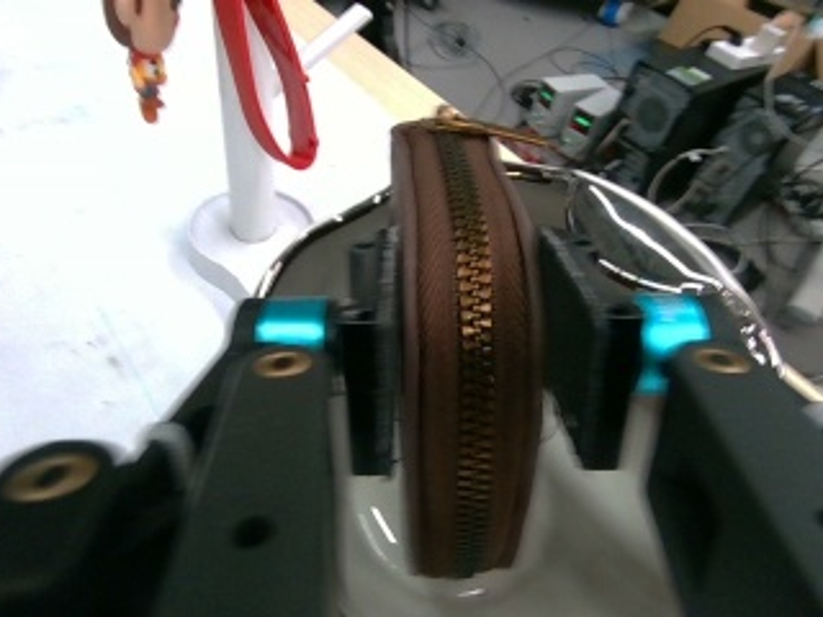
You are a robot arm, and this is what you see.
- What's the depth of the brown pouch @ x=471, y=302 in this frame?
- 0.097 m
- How wide is the brown pouch @ x=471, y=302, so I know how far to open the claw?
- 0.024 m
- How long is the brown pouch @ x=471, y=302 in reality?
- 0.106 m
